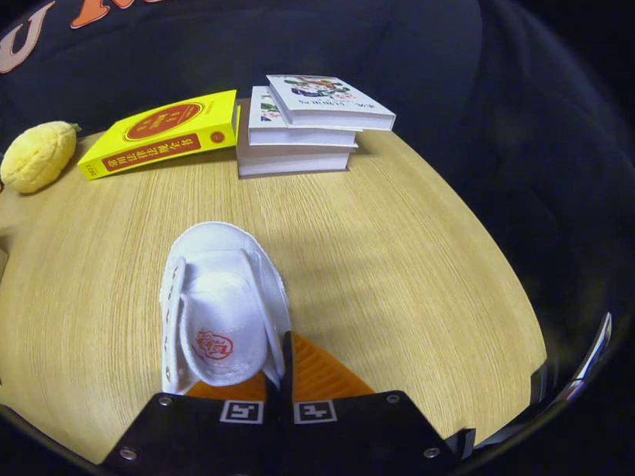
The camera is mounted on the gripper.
the white shoe at pixel column 220, row 299 depth estimate = 13 centimetres.
the point at column 129, row 227 vs the yellow book at pixel column 163, row 135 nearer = The point at column 129, row 227.
the pale wooden table at pixel column 395, row 268 vs the point at column 455, row 358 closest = The point at column 455, row 358.
